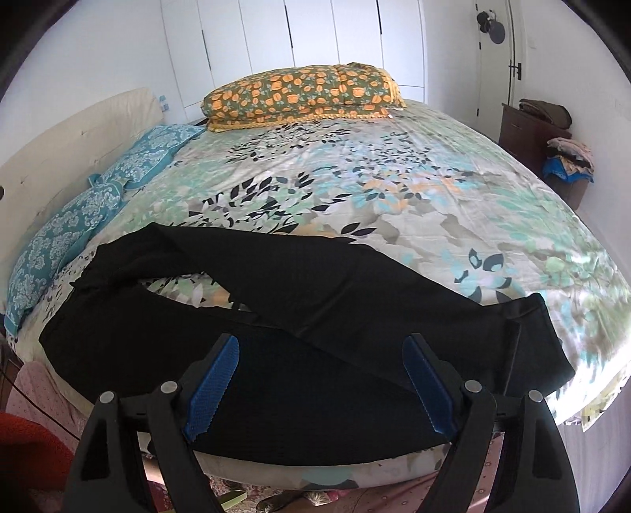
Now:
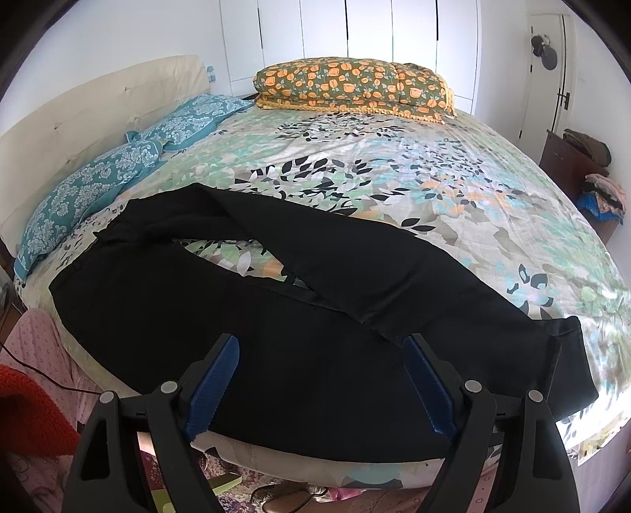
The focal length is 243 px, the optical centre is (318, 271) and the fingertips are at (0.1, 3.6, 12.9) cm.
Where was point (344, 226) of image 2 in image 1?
[280, 246]
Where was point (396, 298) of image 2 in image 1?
[329, 309]
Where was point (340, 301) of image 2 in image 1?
[278, 319]
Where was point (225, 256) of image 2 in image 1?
[182, 291]
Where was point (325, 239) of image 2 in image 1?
[262, 262]
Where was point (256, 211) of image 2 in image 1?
[203, 244]
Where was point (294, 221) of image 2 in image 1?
[236, 248]
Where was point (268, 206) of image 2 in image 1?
[213, 238]
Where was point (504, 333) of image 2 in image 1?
[450, 327]
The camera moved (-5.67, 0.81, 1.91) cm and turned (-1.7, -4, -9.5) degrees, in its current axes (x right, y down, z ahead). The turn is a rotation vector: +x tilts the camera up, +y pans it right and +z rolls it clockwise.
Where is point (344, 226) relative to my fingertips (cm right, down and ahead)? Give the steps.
Same point in image 1: (280, 246)
Lens distortion: small
With the camera's turn undone = (280, 246) rotated by (1.7, 4, 9.5) degrees = (302, 234)
Parallax in x = 302 - 344 = -42 px
Pixels from centre = 302 - 318 = -16 px
Depth = (focal length * move right - pixels from centre * move ahead) / parallax = (243 * (-5.67) - (-16) * 1.91) / (-42) = (-1377.81 - (-30.56)) / (-42) = -1347.25 / (-42) = 32.1 cm
Right of the camera = (x - centre x) * depth / focal length = (344 - 318) * 32.1 / 243 = 3.4 cm
Down from the camera = (y - centre y) * depth / focal length = (226 - 271) * 32.1 / 243 = -5.9 cm
Offset = (right, down, depth) - fingertips = (3.4, -5.9, 32.1) - (0.1, 3.6, 12.9) = (3.3, -9.5, 19.2) cm
Between the fingers? no
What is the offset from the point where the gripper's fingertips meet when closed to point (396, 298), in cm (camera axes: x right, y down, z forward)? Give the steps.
Same point in image 1: (329, 309)
Lens distortion: small
With the camera's turn undone = (329, 309) rotated by (1.7, 4, 9.5) degrees = (340, 305)
Parallax in x = 340 - 396 = -56 px
Pixels from centre = 340 - 318 = 22 px
Depth = (focal length * move right - pixels from centre * move ahead) / parallax = (243 * (-5.67) - 22 * 1.91) / (-56) = (-1377.81 - 42.02) / (-56) = -1419.83 / (-56) = 25.4 cm
Right of the camera ~ 8.4 cm
Down from the camera ~ 3.0 cm
Offset = (right, down, depth) - fingertips = (8.4, 3.0, 25.4) - (0.1, 3.6, 12.9) = (8.3, -0.6, 12.5) cm
Between the fingers? no
